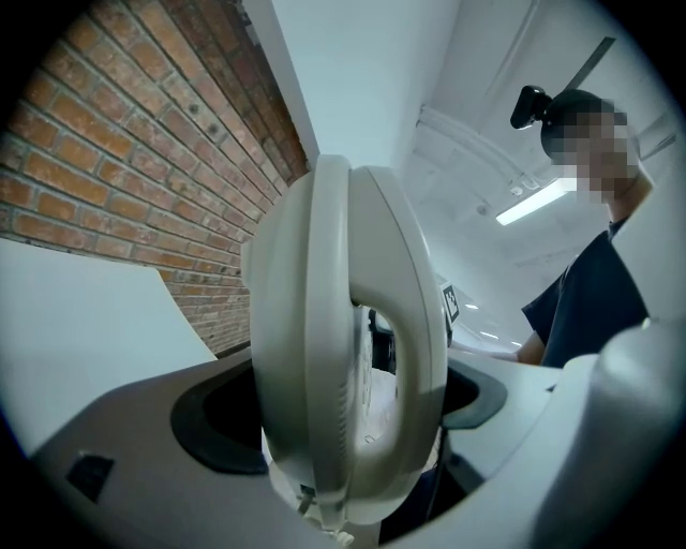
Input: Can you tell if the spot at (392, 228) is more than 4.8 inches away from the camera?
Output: nope
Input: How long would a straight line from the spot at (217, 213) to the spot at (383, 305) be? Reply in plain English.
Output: Just about 26.1 inches.
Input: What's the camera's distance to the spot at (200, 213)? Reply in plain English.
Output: I'd say 16.3 inches.
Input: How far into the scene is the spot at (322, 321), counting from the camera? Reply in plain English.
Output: The depth is 2.2 inches.
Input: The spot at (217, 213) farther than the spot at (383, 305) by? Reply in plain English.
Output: Close to 16.2 inches.
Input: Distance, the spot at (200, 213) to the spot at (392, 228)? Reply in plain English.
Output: Approximately 24.9 inches.
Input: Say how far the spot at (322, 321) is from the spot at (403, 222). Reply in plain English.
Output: That's roughly 2.0 inches.
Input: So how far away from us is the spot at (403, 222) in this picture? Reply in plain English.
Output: The depth is 2.5 inches.
